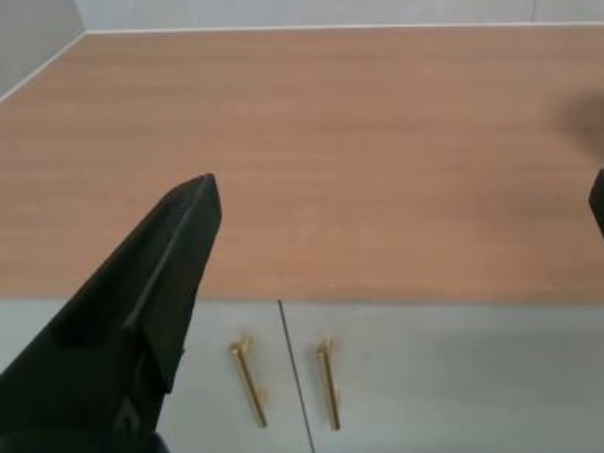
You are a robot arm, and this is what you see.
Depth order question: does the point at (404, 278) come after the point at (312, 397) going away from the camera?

Nope.

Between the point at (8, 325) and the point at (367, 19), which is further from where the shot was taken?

The point at (367, 19).

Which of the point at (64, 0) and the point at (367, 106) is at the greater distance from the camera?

The point at (64, 0).

